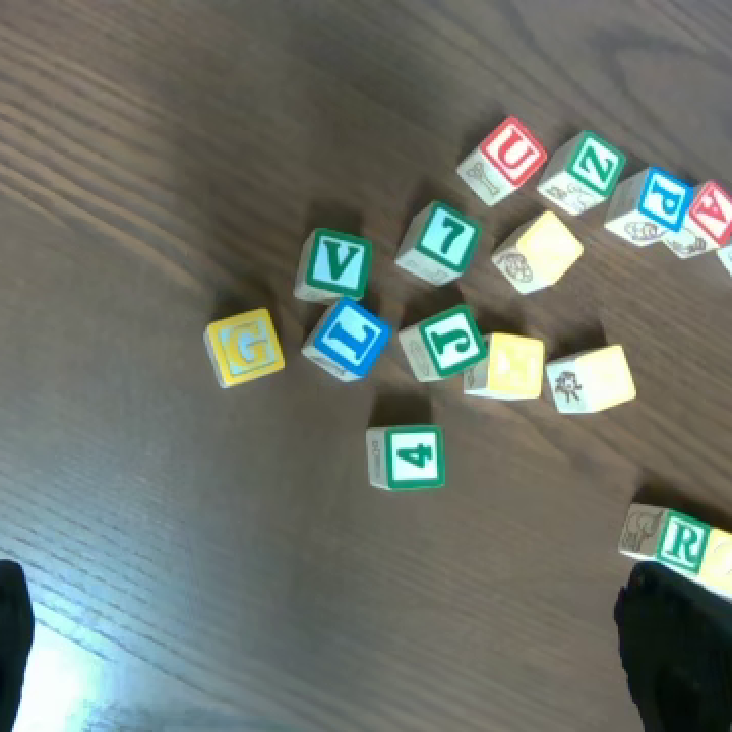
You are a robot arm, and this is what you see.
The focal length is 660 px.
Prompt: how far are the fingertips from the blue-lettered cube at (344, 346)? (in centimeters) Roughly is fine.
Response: About 23 cm

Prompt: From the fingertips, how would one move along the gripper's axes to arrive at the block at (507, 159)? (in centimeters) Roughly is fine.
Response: Right: 10 cm; up: 2 cm; forward: 29 cm

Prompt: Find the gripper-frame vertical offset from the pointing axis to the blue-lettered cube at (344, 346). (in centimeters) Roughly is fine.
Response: Down: 6 cm

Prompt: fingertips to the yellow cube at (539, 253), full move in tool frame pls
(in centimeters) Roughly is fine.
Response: Right: 12 cm; down: 3 cm; forward: 27 cm

